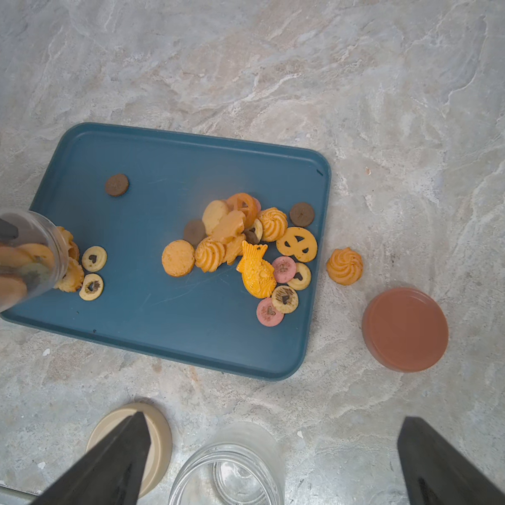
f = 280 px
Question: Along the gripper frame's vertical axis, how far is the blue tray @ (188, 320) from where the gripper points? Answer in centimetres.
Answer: Down by 11 centimetres.

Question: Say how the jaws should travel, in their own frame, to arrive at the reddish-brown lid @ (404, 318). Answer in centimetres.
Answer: Right by 14 centimetres; down by 9 centimetres; forward by 18 centimetres.

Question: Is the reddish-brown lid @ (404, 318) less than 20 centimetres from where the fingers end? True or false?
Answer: False.

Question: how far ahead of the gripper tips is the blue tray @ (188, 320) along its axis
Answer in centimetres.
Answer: 21 centimetres.

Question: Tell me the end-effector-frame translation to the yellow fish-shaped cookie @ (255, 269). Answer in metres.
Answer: Left by 0.02 metres; down by 0.05 metres; forward by 0.22 metres.

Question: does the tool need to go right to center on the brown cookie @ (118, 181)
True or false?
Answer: False.

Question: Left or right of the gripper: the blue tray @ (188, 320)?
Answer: Left.

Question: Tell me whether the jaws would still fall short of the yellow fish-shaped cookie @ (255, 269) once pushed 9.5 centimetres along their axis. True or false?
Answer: True.

